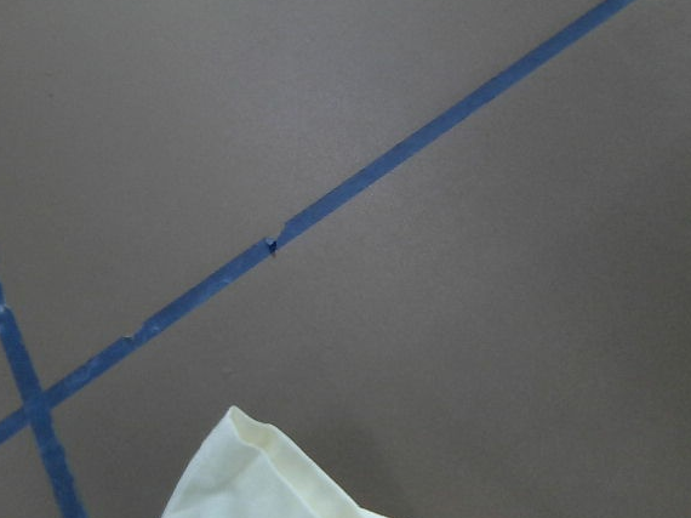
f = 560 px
> how far away is pixel (x=411, y=56) from the camera in this shot
about 300 millimeters
> How far off is pixel (x=411, y=56) from pixel (x=159, y=73)?
about 151 millimeters
> Of the two, pixel (x=292, y=10) and pixel (x=26, y=465), which is closest to the camera?
pixel (x=26, y=465)
> Please report the distance between the lens and pixel (x=159, y=73).
about 335 millimeters
> Say how much deeper pixel (x=462, y=18) sits than pixel (x=173, y=506).
about 98 millimeters
> Compute the depth of pixel (x=55, y=66) in camera coordinates.
about 360 millimeters
> Now find how far pixel (x=462, y=18) is from pixel (x=55, y=66).
about 257 millimeters
